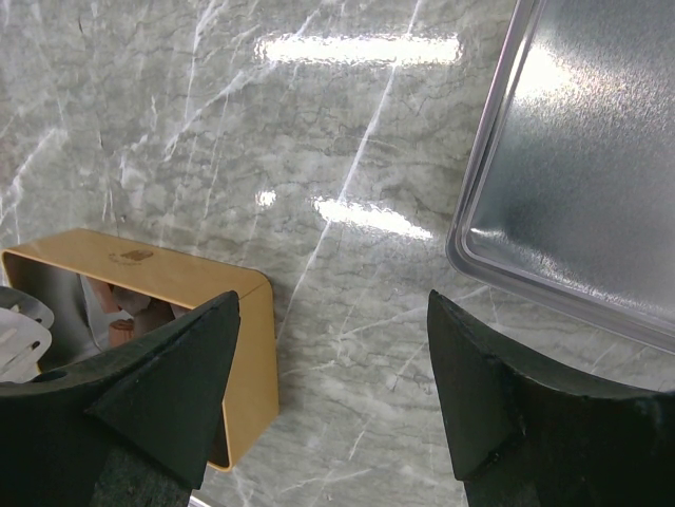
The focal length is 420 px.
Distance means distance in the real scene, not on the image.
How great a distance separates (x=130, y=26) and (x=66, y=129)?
3.85 inches

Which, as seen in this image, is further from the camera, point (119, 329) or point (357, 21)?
point (119, 329)

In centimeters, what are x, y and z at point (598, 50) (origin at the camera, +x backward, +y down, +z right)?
(-14.5, -7.1, 8.9)

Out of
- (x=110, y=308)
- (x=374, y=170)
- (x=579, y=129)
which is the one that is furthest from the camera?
(x=110, y=308)

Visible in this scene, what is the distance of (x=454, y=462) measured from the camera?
4.34 inches

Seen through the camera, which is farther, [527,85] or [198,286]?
[198,286]

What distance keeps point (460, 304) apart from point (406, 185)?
63mm

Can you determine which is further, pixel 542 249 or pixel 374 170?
pixel 374 170

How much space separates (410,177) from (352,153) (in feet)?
0.10

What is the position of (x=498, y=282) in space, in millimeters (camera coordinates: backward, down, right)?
(-180, 14, 66)

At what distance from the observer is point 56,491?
6.1 centimetres

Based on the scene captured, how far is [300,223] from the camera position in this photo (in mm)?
225

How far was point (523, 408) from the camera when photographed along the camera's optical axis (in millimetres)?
67

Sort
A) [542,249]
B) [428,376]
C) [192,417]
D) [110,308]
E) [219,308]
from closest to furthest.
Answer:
[192,417] < [219,308] < [542,249] < [428,376] < [110,308]

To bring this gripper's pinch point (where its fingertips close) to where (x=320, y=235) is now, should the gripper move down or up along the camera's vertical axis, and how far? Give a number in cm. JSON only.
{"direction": "up", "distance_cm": 2.7}

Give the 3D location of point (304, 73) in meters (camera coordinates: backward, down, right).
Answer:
(-0.196, -0.084, -0.019)

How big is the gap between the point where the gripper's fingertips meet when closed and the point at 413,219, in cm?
6.9

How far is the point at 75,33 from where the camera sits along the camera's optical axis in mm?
249

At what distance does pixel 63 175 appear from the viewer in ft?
0.99

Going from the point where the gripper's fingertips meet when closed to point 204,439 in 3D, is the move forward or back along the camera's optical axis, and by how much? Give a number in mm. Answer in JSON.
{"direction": "back", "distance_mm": 37}

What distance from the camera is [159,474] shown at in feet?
0.28

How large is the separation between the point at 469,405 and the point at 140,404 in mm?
70

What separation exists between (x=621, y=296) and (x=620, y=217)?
0.110 ft

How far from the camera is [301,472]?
0.30 metres

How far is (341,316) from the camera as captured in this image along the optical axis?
0.23 m

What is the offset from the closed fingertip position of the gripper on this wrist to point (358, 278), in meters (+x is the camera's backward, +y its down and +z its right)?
(-0.072, -0.004, 0.012)

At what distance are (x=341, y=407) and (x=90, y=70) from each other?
0.857 feet
